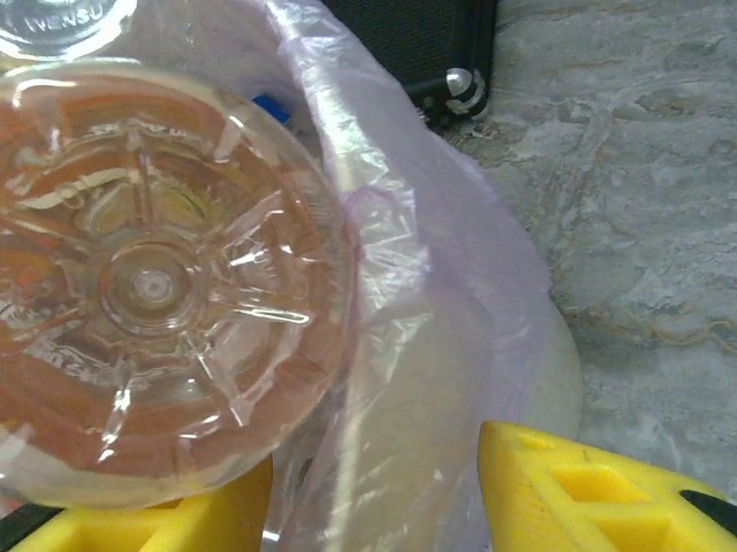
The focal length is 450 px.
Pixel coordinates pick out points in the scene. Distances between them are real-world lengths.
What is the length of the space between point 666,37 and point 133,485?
42.9cm

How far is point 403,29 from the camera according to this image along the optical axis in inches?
15.79

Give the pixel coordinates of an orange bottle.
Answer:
(150,288)

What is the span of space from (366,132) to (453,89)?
12.70 inches

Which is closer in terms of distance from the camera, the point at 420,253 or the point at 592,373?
the point at 420,253

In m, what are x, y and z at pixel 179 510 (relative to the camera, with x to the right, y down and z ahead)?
(-0.026, 0.031, 0.060)

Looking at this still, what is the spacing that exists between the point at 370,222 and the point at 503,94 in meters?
0.383

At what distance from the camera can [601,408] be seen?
1.013 feet

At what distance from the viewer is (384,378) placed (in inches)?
2.82

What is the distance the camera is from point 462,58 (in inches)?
14.27

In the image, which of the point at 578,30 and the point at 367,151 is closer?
the point at 367,151

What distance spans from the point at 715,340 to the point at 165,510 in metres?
0.331

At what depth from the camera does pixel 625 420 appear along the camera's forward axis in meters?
0.299

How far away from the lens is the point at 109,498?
0.203ft

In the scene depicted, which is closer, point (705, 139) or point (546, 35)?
point (705, 139)

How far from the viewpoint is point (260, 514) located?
0.284ft

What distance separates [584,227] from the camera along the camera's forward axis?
34.1 centimetres

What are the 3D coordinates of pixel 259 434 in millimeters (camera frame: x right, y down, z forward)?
(-18, 26, 73)
